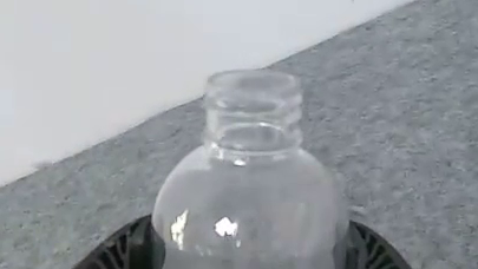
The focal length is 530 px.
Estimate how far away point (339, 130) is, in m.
0.41
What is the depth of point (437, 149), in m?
0.36
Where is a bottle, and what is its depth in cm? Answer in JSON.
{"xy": [249, 218], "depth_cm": 11.4}
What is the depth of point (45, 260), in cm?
38.0
